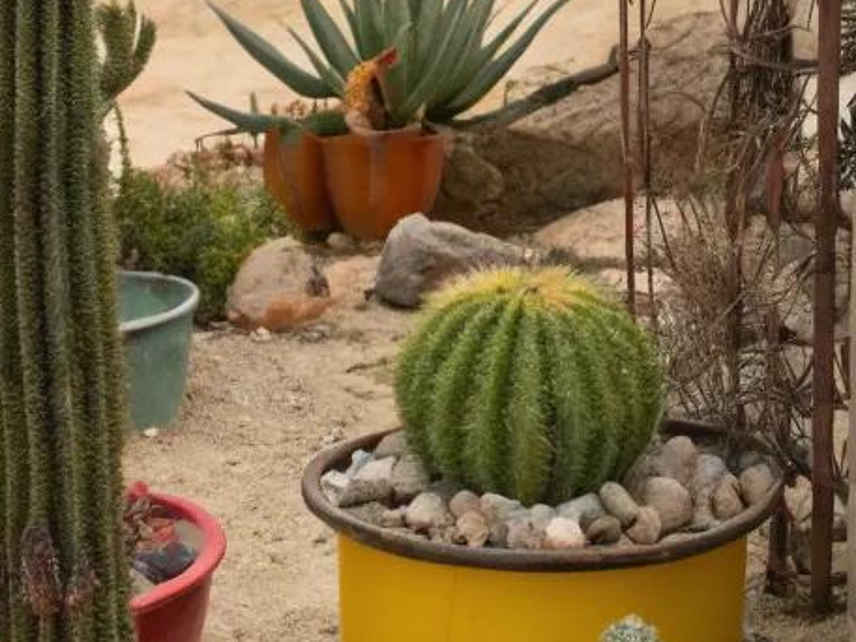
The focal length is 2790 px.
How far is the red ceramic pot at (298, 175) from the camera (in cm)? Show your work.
Endpoints: (286, 122), (307, 240)
True span ≈ 36.3 cm
Apparent span = sqrt((307 - 286)^2 + (240 - 122)^2) = 120 px
Distance from the camera = focal length * true span / apparent span = 2790 * 36.3 / 120 = 844.0 cm
